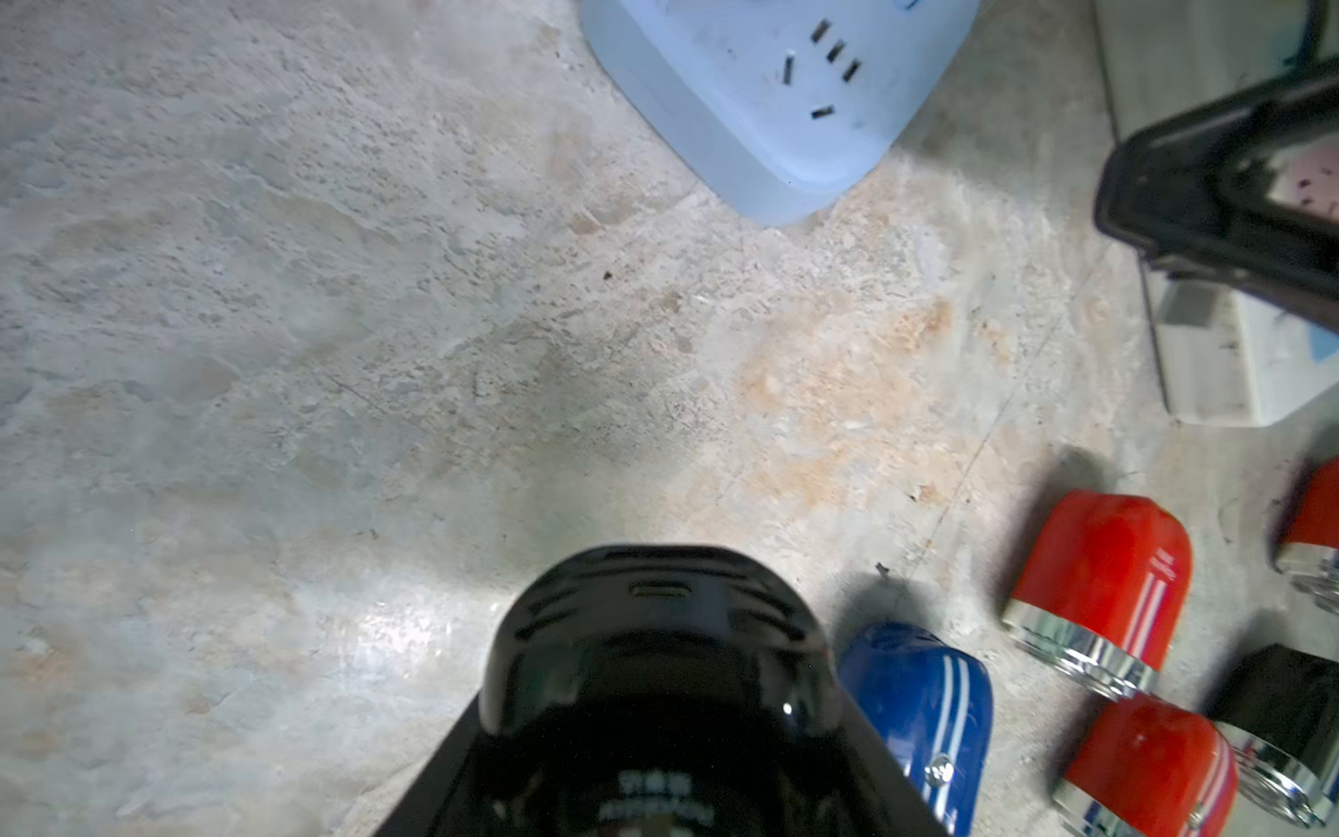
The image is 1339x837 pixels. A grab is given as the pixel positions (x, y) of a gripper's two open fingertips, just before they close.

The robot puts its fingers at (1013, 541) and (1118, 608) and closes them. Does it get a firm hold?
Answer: Yes

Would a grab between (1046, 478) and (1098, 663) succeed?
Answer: Yes

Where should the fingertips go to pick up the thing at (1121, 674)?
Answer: [[1052, 687], [1075, 472]]

